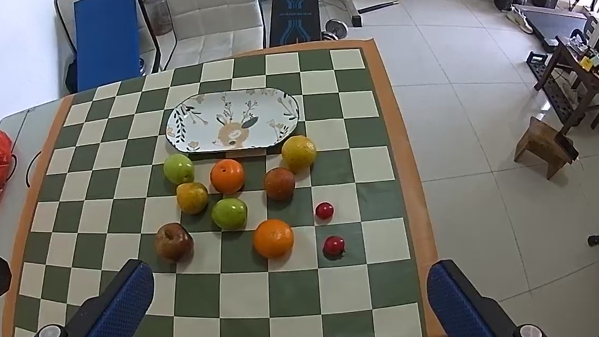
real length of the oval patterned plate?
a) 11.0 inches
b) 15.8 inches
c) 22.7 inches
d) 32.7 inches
a
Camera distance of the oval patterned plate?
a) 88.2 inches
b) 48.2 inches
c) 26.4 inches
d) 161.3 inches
c
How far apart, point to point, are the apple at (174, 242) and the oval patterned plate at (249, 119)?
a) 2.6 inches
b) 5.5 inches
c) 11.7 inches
c
